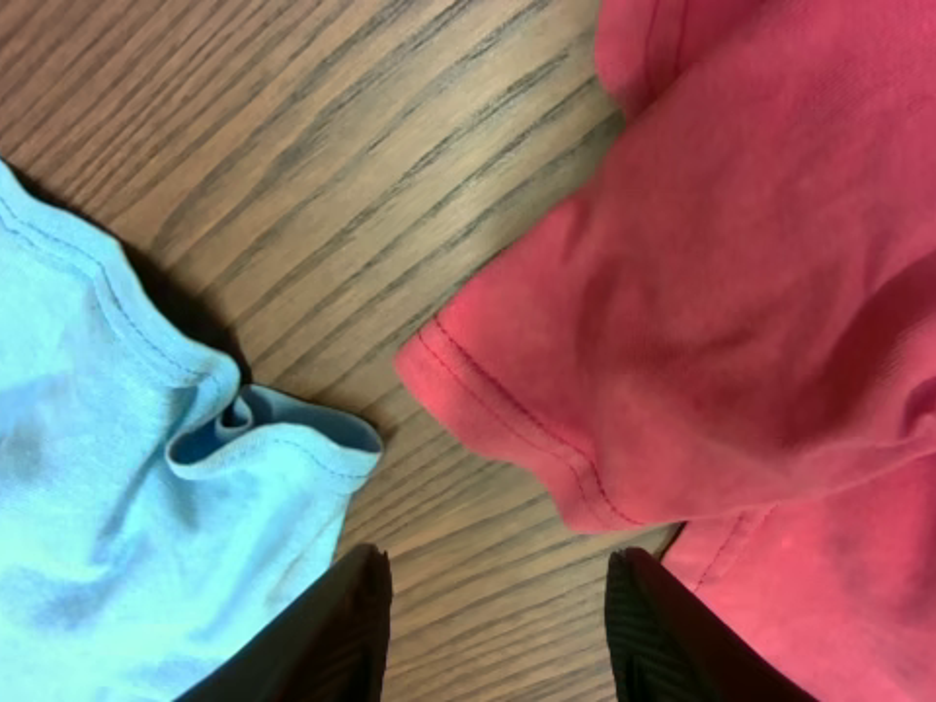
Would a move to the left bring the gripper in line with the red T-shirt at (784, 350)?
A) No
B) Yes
A) No
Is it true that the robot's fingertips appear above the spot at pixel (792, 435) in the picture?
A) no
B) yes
A) no
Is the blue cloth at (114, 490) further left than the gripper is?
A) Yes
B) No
A) Yes
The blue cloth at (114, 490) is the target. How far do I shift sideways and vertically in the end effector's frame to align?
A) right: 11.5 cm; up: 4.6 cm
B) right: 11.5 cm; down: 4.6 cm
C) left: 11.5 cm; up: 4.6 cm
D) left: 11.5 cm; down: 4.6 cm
D) left: 11.5 cm; down: 4.6 cm
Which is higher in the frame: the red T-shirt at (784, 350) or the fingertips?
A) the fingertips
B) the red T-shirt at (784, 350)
B) the red T-shirt at (784, 350)
